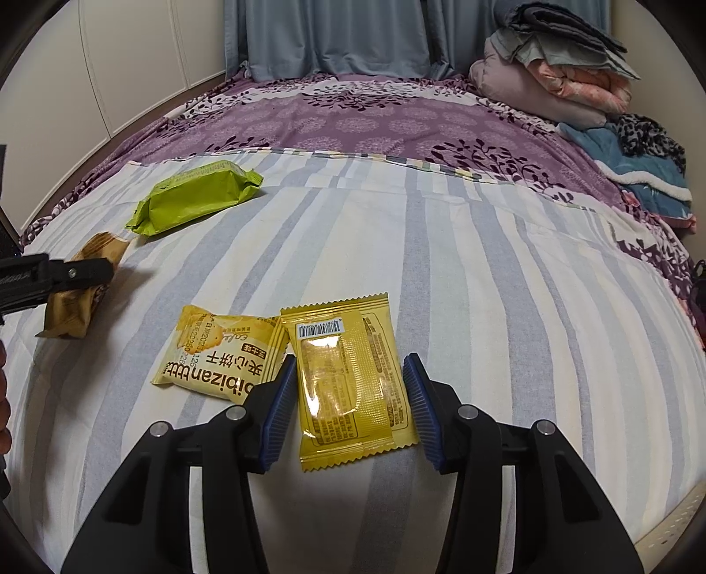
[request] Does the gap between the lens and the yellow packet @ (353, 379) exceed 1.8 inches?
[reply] yes
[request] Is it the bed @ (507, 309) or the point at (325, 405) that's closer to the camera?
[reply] the point at (325, 405)
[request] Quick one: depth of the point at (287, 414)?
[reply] 3.5 inches
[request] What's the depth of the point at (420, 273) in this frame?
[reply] 6.7 inches
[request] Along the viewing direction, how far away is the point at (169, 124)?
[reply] 26.6 inches
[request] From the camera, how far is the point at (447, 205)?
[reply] 9.6 inches
